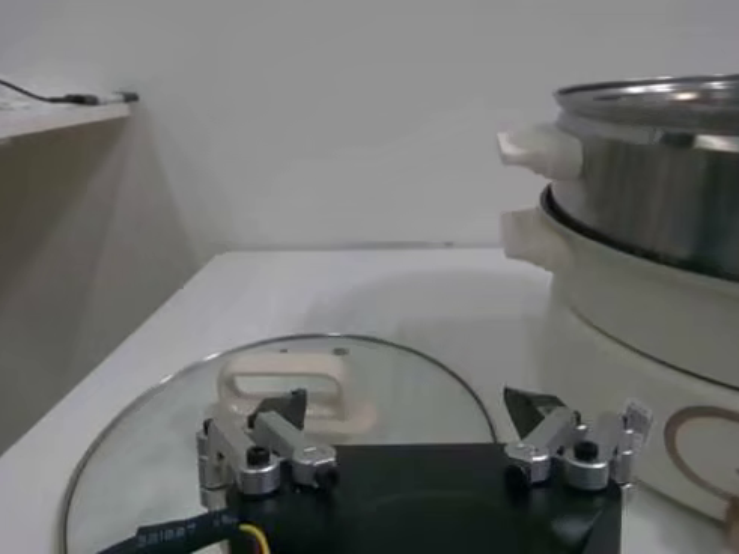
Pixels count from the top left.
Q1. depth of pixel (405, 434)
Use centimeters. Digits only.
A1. 35

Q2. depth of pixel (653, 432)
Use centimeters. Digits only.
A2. 27

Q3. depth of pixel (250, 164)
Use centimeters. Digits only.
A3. 67

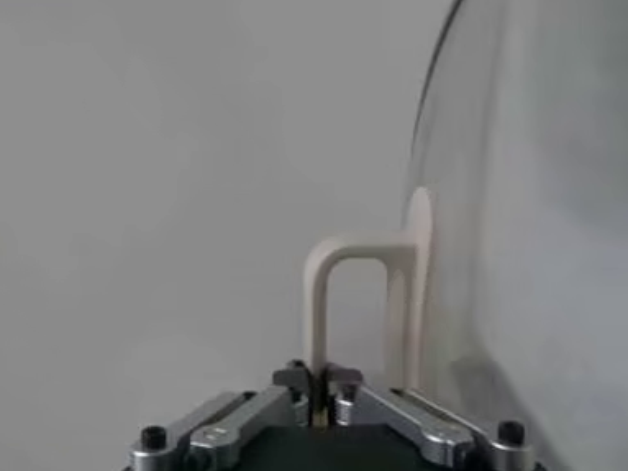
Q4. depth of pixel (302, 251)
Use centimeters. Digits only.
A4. 61

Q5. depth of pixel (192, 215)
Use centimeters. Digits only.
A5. 59

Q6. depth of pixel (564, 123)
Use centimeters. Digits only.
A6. 41

